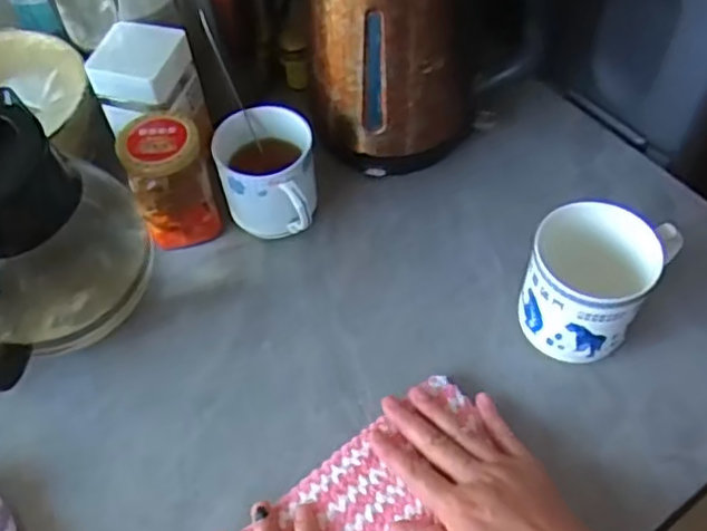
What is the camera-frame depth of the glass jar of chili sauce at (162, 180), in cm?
59.0
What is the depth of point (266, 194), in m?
0.547
